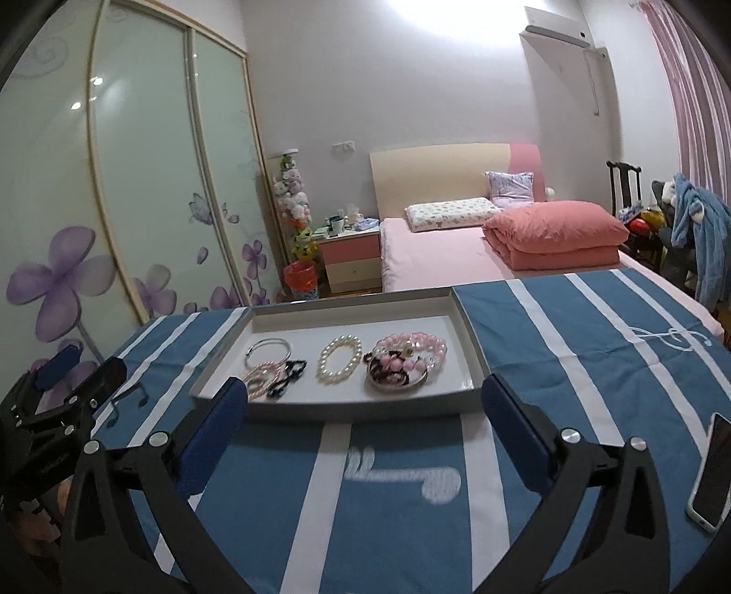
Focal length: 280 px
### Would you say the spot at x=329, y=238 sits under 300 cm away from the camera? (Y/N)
Y.

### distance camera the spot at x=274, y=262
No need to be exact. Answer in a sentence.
The depth of the spot at x=274, y=262 is 224 cm.

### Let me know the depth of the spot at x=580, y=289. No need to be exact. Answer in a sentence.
Judging by eye, the spot at x=580, y=289 is 39 cm from the camera.

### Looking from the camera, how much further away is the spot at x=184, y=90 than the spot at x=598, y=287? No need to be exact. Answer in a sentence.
Along the optical axis, the spot at x=184, y=90 is offset behind the spot at x=598, y=287 by 66 cm.

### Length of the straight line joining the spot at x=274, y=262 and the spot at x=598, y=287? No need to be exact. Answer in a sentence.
The real-world distance between the spot at x=274, y=262 and the spot at x=598, y=287 is approximately 221 cm.

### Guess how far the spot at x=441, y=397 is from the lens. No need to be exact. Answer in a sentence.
The spot at x=441, y=397 lies at roughly 23 cm from the camera.

